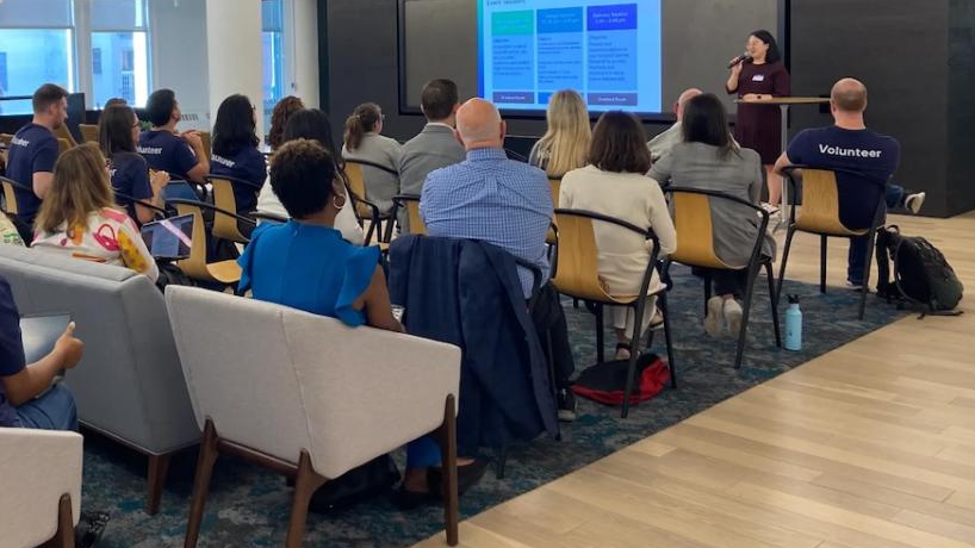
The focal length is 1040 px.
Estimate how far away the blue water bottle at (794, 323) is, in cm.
505.9
